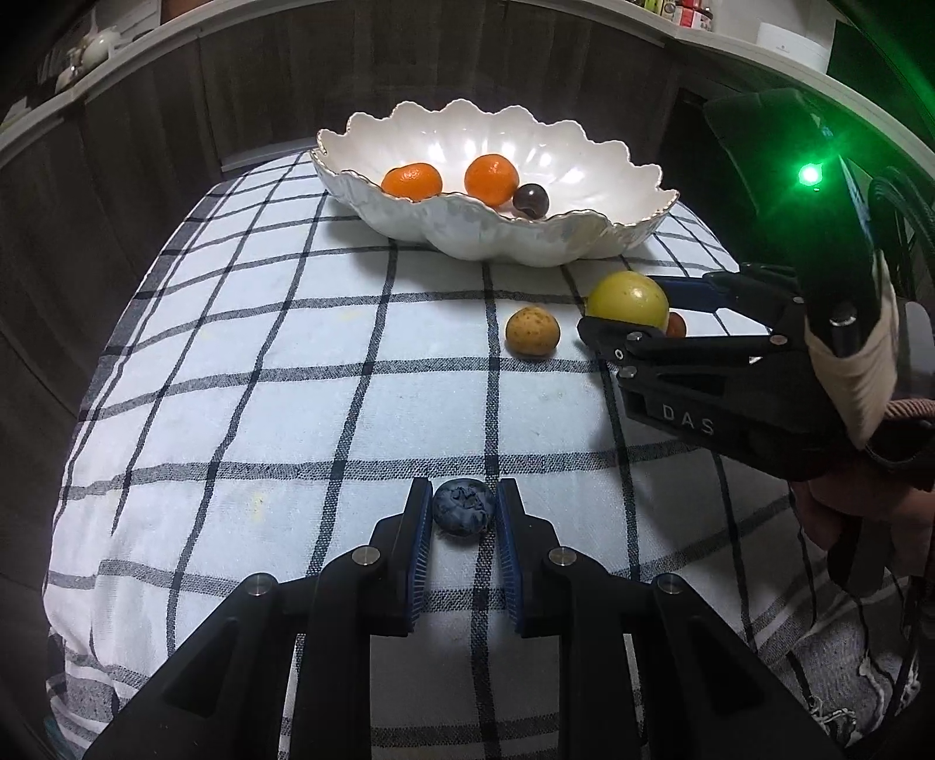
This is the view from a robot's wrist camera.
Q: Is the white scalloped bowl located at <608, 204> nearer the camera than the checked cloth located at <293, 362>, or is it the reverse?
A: checked cloth
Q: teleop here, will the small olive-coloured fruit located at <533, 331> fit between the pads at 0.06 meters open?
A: Yes
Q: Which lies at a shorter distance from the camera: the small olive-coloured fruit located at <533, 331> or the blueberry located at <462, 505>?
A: blueberry
